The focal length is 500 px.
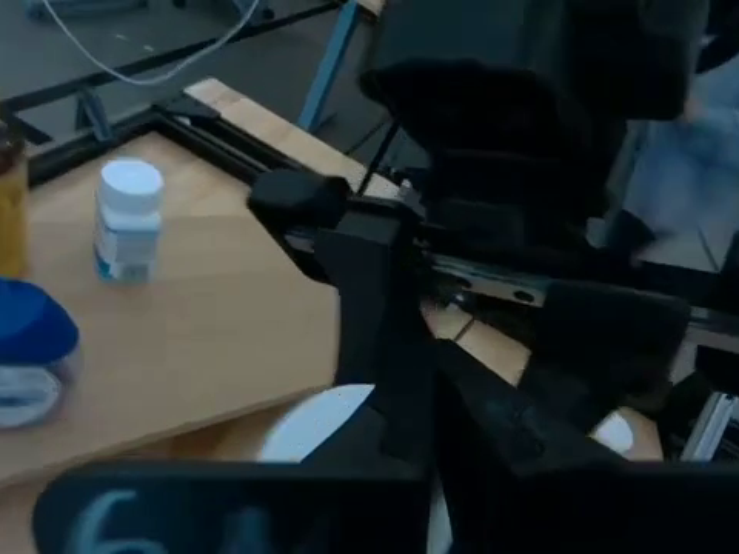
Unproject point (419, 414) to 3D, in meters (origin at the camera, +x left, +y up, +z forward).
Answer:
(-0.007, -0.020, 0.071)

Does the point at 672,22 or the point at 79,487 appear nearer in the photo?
the point at 79,487

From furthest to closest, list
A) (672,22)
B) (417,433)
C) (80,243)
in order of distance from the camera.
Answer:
(80,243) → (672,22) → (417,433)

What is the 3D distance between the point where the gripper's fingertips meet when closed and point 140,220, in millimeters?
260

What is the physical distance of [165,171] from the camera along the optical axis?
0.421 meters

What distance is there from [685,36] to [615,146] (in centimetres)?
2.8

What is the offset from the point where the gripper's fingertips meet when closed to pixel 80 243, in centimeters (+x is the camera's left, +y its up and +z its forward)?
(21.2, 4.3, 23.8)

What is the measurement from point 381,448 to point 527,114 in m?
0.074

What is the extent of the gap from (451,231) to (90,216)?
0.325 metres

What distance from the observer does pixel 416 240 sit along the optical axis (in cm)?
12.9

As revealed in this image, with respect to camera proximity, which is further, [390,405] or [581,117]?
[581,117]

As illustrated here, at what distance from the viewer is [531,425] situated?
6.7 centimetres

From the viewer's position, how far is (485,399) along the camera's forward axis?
0.249ft

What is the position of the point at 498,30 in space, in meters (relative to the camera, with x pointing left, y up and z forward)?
(-0.023, 0.044, 0.089)

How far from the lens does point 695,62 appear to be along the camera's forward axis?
90 millimetres

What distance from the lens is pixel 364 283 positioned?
0.129m

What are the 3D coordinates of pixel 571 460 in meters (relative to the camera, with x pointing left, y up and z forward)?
(-0.024, -0.022, 0.058)

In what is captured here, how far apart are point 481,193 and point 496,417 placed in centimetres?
7.0

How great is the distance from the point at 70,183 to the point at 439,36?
366 mm

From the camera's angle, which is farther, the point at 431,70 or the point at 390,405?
the point at 431,70

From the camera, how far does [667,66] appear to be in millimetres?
90

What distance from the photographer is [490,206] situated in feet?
0.409

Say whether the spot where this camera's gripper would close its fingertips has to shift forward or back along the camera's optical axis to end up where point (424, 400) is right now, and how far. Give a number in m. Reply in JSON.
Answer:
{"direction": "back", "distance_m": 0.033}

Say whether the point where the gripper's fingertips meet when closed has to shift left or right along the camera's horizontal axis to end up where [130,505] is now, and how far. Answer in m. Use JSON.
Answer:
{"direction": "left", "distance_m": 0.032}

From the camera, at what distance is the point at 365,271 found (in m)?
0.126

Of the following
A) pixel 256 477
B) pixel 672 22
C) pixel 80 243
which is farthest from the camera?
pixel 80 243
